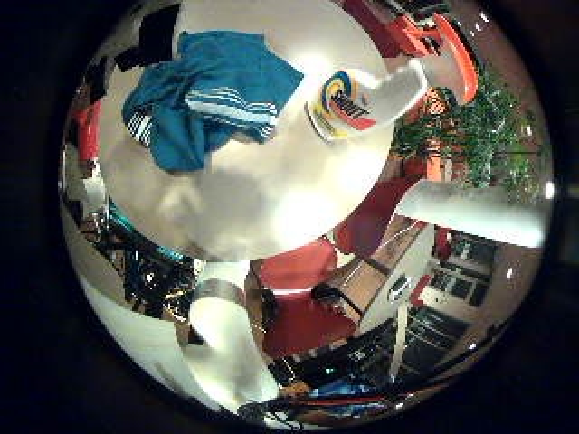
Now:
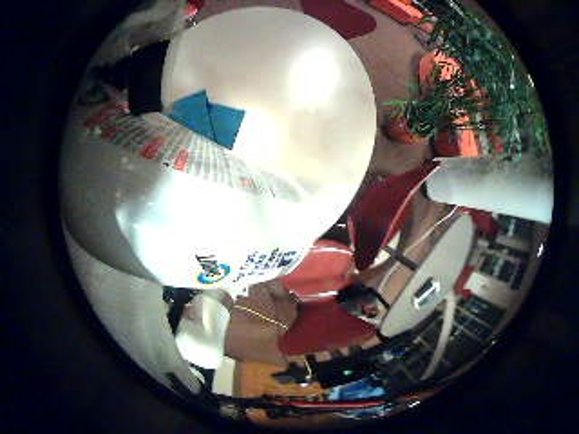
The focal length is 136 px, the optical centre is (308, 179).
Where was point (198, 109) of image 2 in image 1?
[251, 51]
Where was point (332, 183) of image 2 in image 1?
[363, 170]
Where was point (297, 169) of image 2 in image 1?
[342, 148]
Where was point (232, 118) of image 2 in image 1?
[290, 77]
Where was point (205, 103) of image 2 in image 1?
[261, 50]
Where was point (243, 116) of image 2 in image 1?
[302, 80]
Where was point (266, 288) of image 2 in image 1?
hidden
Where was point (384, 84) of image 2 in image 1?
hidden
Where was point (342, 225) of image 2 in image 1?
hidden
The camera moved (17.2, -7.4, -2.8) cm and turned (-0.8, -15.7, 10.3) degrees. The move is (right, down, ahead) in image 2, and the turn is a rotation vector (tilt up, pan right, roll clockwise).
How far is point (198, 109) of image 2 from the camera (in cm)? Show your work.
In image 1: (251, 51)
Lens distortion: too large to triangulate
Estimated depth ≈ 25.9 cm
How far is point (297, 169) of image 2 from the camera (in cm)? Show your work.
In image 1: (342, 148)
Lens distortion: small
With the camera's turn undone = (342, 148) rotated by (0.8, 15.7, -10.3) degrees = (378, 133)
Disparity in x = 378 − 297 = 81 px
Pixels from centre = 378 − 308 = 70 px
Depth = (focal length × move right − pixels from centre × move ahead) ÷ disparity = (136 × 17.2 − 70 × (-2.8)) ÷ 81 = (2339.2 − (-196)) ÷ 81 = 2535.2 ÷ 81 = 31.3 cm
